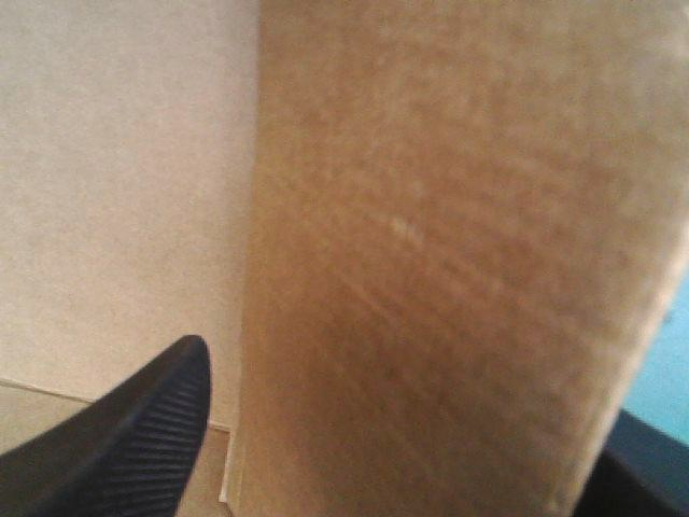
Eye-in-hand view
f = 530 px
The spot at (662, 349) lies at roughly 19 centimetres from the camera.
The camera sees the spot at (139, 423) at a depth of 9 centimetres.
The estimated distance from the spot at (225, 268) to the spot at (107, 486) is 13 centimetres.
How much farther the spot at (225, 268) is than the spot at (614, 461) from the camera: 13 centimetres.
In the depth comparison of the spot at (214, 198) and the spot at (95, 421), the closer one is the spot at (95, 421).
